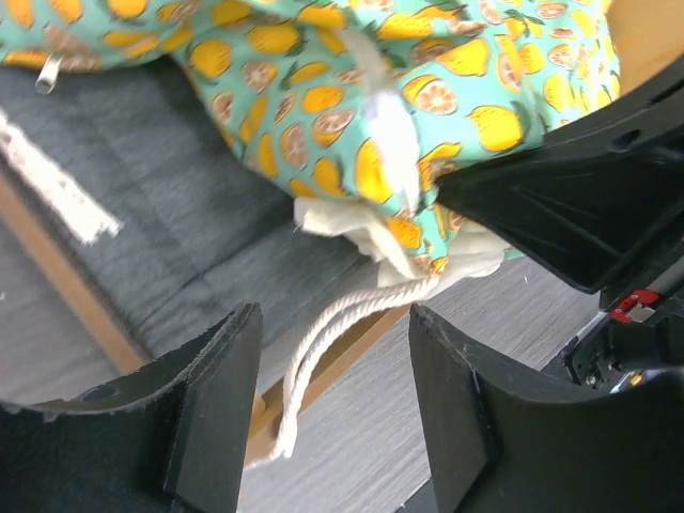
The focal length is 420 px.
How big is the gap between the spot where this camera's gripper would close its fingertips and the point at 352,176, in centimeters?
5.3

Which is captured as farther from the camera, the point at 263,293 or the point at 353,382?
the point at 353,382

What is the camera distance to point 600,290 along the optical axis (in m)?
0.170

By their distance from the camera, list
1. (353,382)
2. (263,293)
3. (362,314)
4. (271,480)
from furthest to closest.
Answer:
(353,382)
(271,480)
(263,293)
(362,314)

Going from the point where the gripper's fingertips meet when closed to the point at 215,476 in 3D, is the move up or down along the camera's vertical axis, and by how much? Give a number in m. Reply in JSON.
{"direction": "down", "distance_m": 0.029}

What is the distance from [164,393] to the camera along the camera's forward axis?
68 millimetres

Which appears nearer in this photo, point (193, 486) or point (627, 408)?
point (627, 408)

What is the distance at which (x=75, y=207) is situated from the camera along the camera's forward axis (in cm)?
21.0

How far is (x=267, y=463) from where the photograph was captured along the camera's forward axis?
0.313 metres

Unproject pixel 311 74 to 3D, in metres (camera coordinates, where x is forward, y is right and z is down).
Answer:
(0.189, -0.014, -0.084)

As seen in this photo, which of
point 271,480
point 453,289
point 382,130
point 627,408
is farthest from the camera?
point 453,289

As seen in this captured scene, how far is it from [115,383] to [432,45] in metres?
0.161

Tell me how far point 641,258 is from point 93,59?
275 millimetres

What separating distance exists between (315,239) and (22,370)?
0.200m

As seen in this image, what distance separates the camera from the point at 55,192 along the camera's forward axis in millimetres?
207

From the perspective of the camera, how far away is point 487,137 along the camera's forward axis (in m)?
0.156

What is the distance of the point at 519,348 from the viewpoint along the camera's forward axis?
1.531 feet

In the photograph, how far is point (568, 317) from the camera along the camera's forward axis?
519mm

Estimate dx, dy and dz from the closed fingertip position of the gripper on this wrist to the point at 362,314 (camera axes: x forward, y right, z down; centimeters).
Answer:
(6.6, 1.3, 1.0)

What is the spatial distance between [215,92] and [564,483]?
23.5 centimetres

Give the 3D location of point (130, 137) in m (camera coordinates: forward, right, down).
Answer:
(0.247, -0.126, -0.072)

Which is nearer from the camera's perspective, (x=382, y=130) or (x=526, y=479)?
(x=526, y=479)

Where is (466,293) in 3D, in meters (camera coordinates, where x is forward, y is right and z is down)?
(0.445, 0.131, 0.037)

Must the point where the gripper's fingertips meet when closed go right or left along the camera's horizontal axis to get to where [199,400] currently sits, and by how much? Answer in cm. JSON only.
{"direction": "left", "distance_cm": 2.5}

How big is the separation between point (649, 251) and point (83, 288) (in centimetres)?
22.8

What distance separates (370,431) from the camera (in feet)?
1.180

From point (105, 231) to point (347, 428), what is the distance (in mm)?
241
